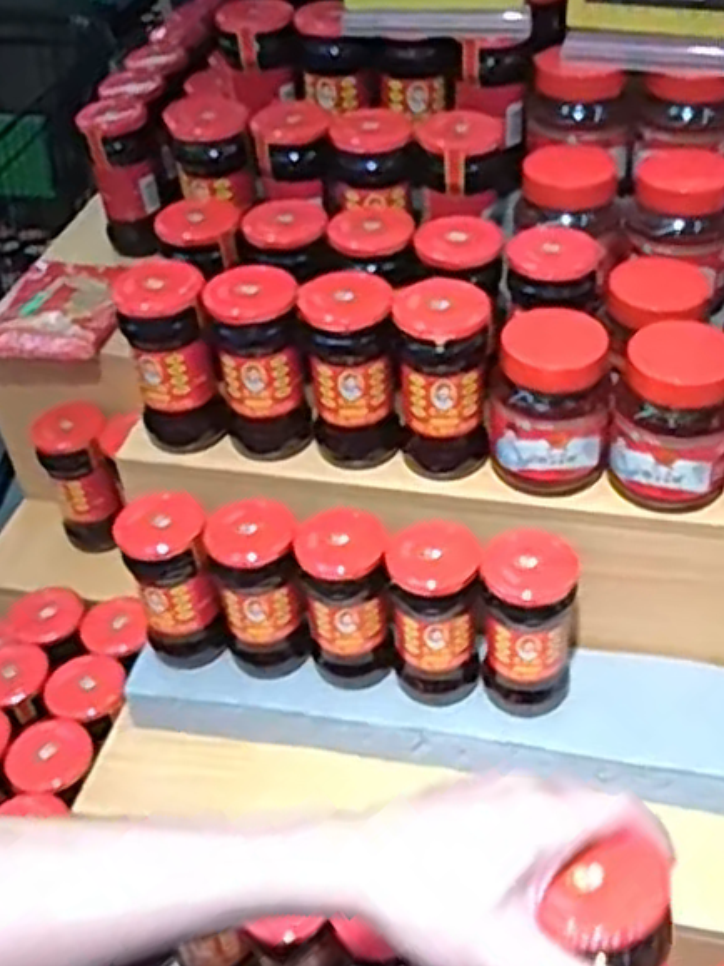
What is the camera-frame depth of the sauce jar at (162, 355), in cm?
81.4
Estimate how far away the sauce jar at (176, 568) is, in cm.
83.2
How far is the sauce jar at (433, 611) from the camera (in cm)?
79.9
